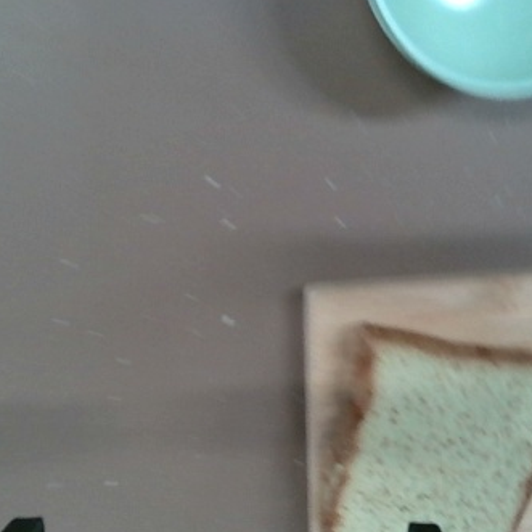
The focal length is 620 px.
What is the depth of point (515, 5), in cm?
26.9
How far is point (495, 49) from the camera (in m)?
0.27
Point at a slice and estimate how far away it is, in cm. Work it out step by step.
Position in the image: (441, 441)
Opposite edges: (335, 440), (530, 487)
Apparent span = √((530 - 335)² + (487 - 440)²) = 201 px
Actual span ≈ 10.9 cm
Depth = focal length · actual span / apparent span = 620 · 10.9 / 201 = 33.6 cm
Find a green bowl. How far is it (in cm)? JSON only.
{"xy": [505, 10], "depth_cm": 27.0}
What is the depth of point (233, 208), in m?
0.30
